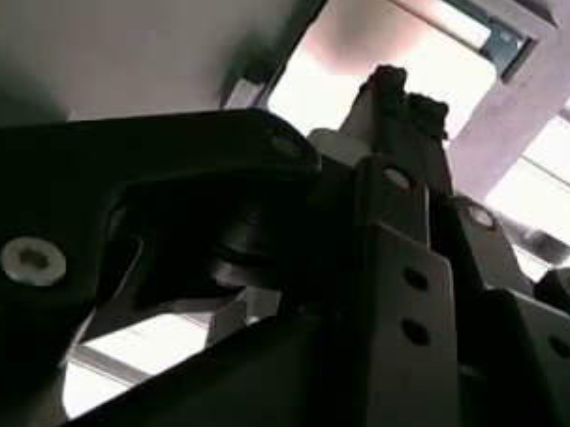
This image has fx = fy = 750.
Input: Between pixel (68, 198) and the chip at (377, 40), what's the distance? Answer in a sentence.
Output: Measured in 3D, the distance from pixel (68, 198) to the chip at (377, 40) is 3.9 inches.
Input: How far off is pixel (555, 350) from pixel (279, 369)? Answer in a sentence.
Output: In the real scene, pixel (279, 369) and pixel (555, 350) are separated by 1.4 inches, point to point.
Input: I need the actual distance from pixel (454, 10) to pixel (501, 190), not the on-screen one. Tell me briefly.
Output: The straight-line distance between pixel (454, 10) and pixel (501, 190) is 2.6 inches.
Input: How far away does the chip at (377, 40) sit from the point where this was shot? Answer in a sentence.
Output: The image puts the chip at (377, 40) at a depth of 6.5 inches.
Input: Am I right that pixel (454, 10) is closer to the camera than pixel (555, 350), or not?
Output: No
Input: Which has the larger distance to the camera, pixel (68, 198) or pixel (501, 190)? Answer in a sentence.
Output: Of pixel (68, 198) and pixel (501, 190), the one farther from the camera is pixel (501, 190).
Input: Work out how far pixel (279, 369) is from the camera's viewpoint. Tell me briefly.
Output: Pixel (279, 369) is at a depth of 3.2 inches.
